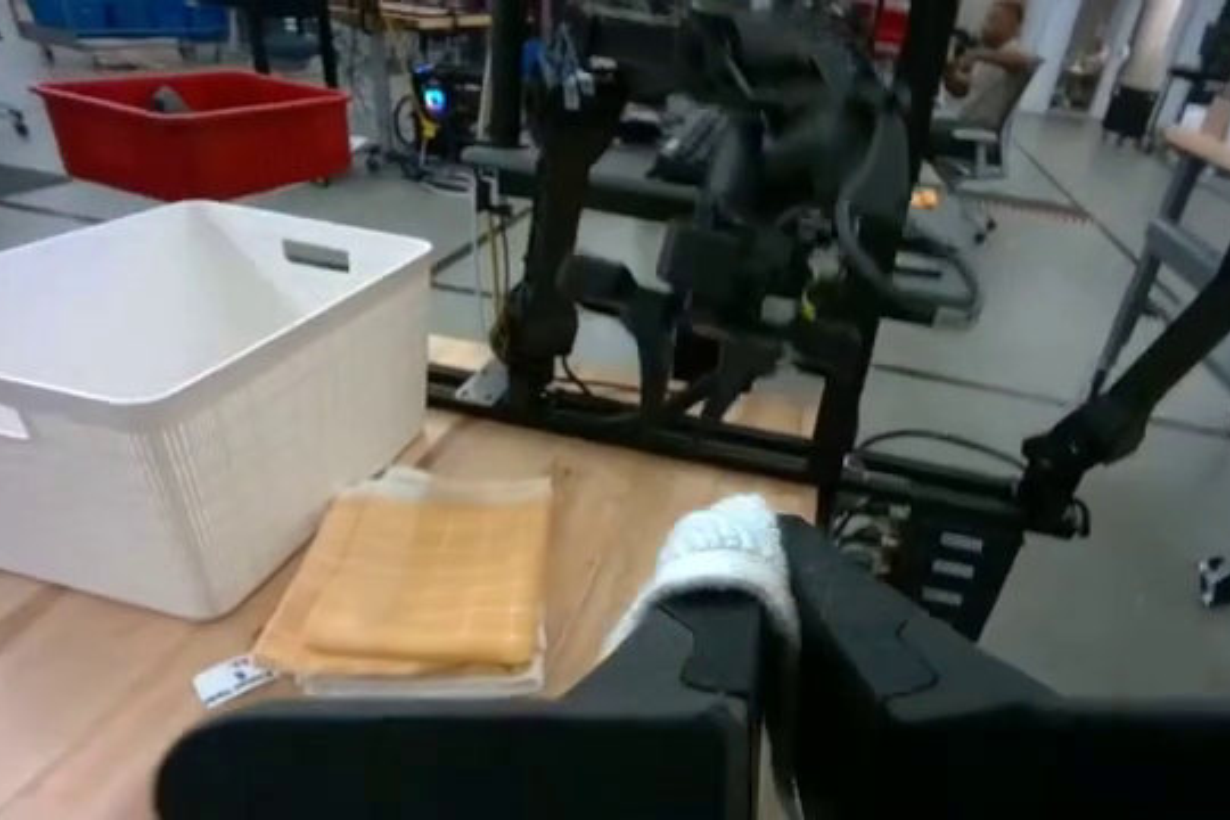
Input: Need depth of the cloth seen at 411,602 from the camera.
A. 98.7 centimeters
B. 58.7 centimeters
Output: B
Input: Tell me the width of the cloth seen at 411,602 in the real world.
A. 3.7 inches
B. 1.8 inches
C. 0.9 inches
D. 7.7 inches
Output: D
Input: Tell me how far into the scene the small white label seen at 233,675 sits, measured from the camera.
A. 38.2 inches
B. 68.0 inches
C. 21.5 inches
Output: C
